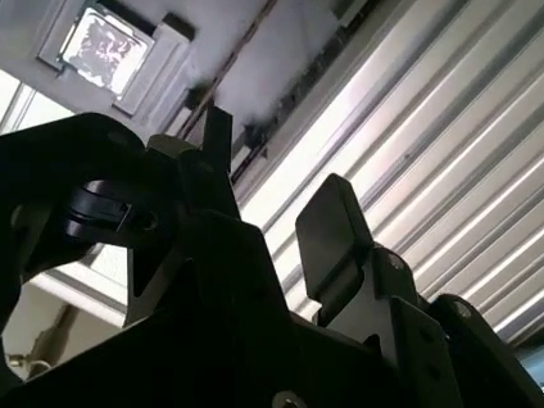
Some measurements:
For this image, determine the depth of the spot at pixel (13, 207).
The depth is 0.079 m.
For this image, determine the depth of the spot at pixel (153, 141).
The depth is 0.122 m.
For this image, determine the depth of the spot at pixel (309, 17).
The depth is 0.243 m.
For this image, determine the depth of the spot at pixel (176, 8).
The depth is 0.241 m.
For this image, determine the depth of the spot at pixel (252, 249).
The depth is 0.091 m.
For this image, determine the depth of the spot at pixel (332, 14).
The depth is 0.243 m.
